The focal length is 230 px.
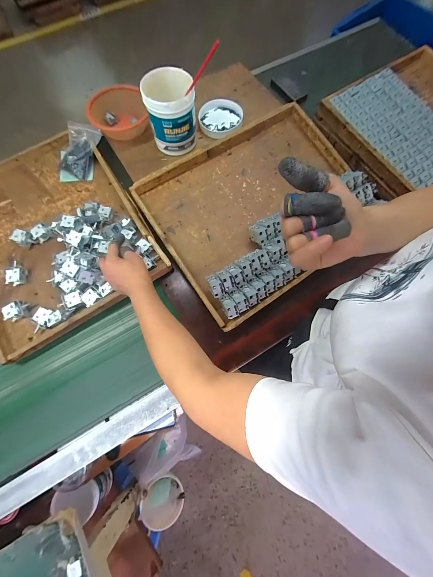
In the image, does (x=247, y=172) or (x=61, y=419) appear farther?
(x=247, y=172)

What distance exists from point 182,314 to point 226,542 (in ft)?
3.462

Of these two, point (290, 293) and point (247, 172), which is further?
point (247, 172)

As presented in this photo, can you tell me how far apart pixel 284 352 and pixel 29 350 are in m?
0.535

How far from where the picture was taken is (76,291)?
51.2 cm

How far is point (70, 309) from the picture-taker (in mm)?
499

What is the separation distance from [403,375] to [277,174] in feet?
1.821

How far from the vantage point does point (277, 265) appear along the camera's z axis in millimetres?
519

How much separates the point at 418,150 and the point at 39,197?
95.4 centimetres

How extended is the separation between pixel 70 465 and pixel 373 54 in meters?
1.484

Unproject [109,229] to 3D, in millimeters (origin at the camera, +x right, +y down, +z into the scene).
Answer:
(-251, -139, 542)

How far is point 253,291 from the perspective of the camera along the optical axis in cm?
47.6

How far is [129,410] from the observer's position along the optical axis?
0.474 meters

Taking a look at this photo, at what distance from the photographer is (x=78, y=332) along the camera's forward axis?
0.517m

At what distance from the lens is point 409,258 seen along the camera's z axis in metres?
0.275

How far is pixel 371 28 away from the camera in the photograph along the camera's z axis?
787 mm

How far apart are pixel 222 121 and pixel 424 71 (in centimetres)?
57.7

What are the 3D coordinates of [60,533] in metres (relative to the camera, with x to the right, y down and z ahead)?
(-0.262, 0.411, 0.387)

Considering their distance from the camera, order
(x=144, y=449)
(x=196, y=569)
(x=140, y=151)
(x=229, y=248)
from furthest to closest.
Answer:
(x=196, y=569)
(x=144, y=449)
(x=140, y=151)
(x=229, y=248)

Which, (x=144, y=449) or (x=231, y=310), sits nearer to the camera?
(x=231, y=310)

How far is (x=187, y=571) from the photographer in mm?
903

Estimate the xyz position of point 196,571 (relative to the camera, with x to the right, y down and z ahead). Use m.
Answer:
(-0.078, 1.090, 0.890)

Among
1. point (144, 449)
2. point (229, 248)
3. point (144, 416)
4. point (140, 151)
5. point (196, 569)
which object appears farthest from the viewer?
point (196, 569)
